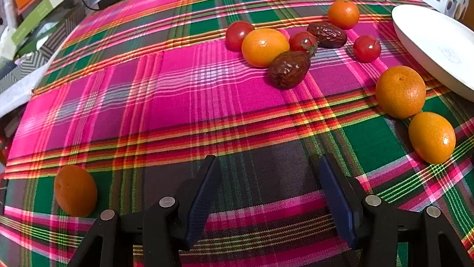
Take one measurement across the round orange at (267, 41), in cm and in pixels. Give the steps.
Real size: about 3.7 cm
Edge pixels: (245, 59), (280, 32)
Size in the image = sqrt((280 - 245)^2 + (59 - 32)^2) = 44 px
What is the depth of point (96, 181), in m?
0.113
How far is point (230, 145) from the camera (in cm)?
13.6
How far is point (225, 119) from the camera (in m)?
0.150
